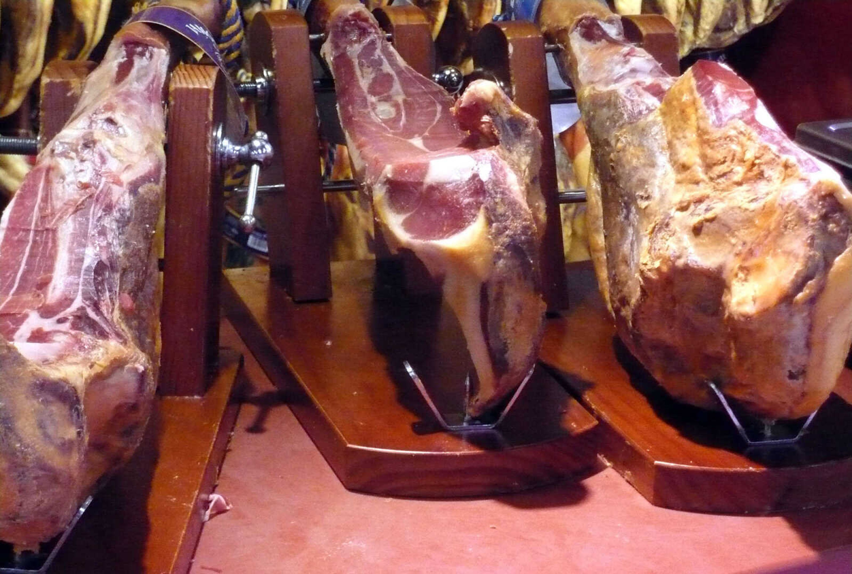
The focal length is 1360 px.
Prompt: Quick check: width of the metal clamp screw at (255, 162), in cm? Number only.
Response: 4.2

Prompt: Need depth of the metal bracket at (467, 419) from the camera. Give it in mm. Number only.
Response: 1178

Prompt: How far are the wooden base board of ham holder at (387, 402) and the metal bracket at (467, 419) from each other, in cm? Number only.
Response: 8.7

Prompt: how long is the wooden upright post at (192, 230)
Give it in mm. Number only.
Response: 302

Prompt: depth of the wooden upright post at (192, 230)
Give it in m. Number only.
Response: 1.253

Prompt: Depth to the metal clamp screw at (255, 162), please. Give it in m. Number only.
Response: 1.261

